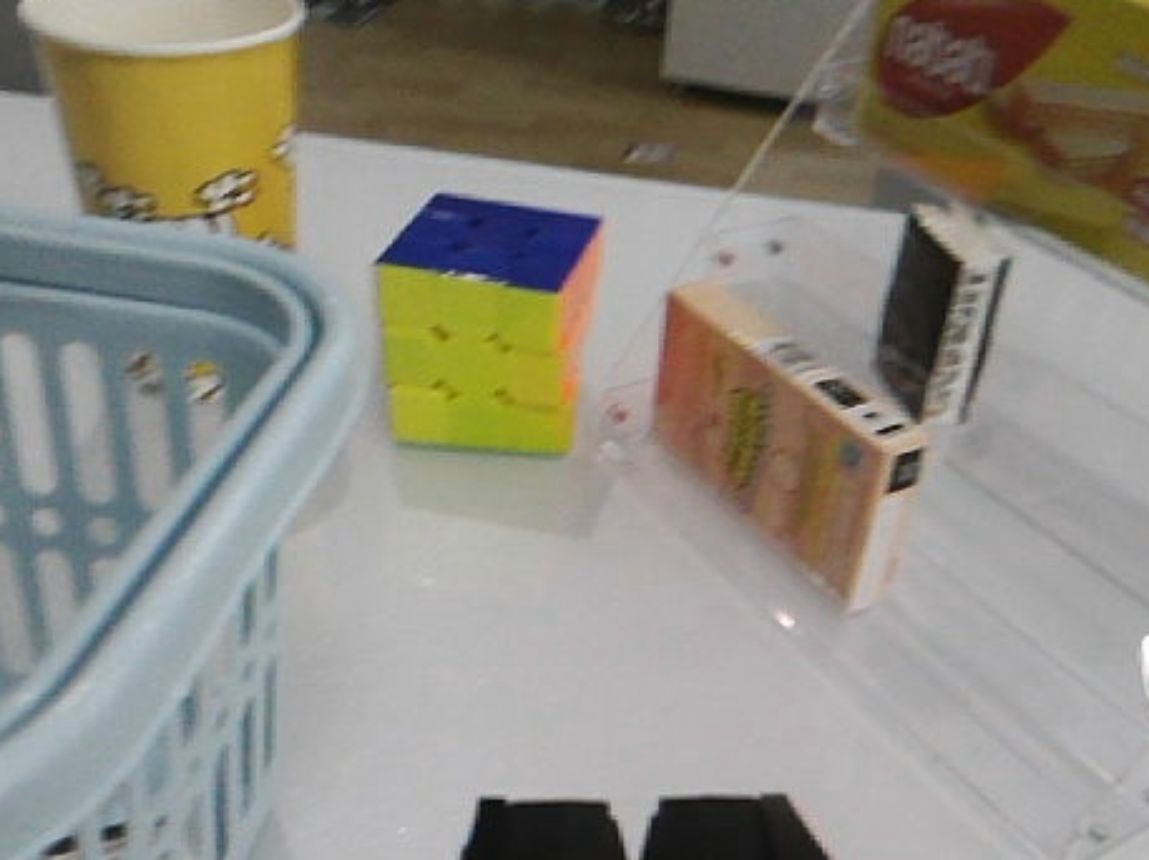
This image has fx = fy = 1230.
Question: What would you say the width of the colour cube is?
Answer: 96 mm.

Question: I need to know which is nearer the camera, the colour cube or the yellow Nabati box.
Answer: The yellow Nabati box.

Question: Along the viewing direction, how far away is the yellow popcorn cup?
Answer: 515 mm.

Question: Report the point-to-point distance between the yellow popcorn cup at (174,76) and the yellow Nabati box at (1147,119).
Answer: 380 mm.

